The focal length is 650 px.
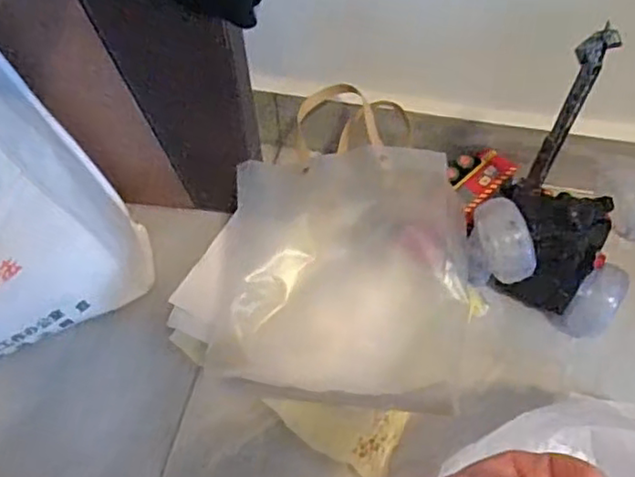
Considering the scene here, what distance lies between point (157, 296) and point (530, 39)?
1.677 ft

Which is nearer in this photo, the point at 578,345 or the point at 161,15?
the point at 161,15

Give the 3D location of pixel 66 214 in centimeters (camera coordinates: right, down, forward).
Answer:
(-22.8, -2.2, 58.7)

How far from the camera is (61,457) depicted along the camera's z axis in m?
0.61

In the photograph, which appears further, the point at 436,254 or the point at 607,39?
the point at 436,254

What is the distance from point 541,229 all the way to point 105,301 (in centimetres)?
42.6

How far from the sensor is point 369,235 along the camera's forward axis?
577 millimetres

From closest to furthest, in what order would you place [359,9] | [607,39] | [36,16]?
[607,39], [36,16], [359,9]

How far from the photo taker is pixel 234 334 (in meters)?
0.56

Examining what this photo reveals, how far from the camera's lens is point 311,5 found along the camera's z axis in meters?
0.69

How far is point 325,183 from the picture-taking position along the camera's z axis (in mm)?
616

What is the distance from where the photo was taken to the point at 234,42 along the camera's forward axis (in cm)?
59.0

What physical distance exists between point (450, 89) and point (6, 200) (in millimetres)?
495

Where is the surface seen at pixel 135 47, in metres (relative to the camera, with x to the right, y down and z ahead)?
(-0.163, -0.171, 0.579)

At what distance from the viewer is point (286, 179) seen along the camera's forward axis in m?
0.63

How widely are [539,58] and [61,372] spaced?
2.055 feet

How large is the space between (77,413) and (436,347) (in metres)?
0.36

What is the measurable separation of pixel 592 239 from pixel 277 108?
385 mm

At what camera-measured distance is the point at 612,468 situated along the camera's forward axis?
41.2 centimetres

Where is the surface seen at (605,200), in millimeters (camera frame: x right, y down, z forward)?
(254, -33, 568)

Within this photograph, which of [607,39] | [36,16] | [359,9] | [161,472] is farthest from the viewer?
[359,9]

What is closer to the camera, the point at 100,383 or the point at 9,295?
the point at 9,295

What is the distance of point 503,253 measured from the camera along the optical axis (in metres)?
0.55
